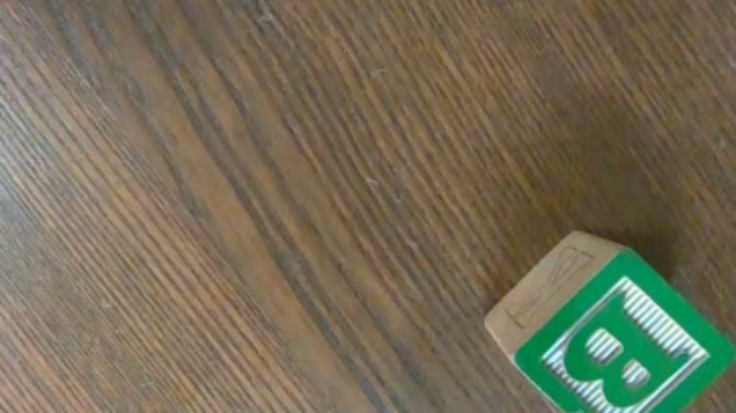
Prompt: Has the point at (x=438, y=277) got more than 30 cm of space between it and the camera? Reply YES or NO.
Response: NO

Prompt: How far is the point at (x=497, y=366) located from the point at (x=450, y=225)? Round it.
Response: approx. 4 cm

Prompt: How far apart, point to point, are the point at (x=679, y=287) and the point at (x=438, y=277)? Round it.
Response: approx. 6 cm

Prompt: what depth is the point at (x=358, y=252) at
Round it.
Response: approx. 16 cm

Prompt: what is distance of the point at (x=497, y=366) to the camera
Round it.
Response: approx. 16 cm

